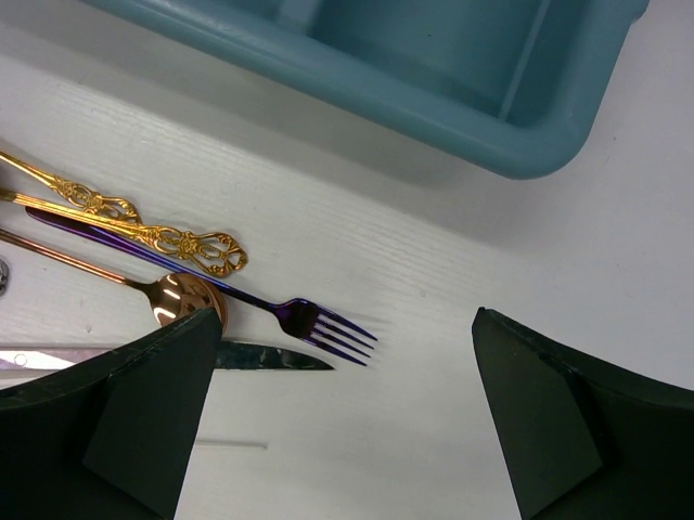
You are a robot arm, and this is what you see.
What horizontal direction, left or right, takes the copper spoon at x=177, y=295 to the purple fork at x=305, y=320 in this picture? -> right
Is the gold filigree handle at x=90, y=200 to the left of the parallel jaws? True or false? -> true
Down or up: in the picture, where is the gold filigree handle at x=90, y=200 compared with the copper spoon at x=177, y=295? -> up
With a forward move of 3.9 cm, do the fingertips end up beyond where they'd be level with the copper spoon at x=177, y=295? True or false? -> false
